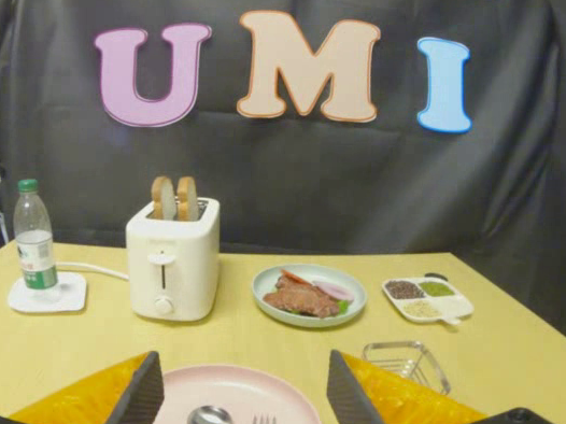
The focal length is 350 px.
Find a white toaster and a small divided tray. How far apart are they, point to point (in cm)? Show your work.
White toaster: pixel (171, 246), depth ≈ 45.6 cm
Small divided tray: pixel (425, 298), depth ≈ 56.8 cm
Difference in the image plane ≈ 43.2 cm
Depth difference = 56.8 - 45.6 = 11.2 cm
Straight-line distance = sqrt(difference in the image plane^2 + depth difference^2) = sqrt(43.2^2 + 11.2^2) = 44.6 cm
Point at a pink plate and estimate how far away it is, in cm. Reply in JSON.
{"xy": [243, 390], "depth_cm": 35.4}
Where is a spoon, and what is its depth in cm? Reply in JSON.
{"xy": [210, 419], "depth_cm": 30.4}
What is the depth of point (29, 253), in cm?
44.8
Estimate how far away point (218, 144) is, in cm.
82.4
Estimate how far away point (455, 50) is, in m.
0.755
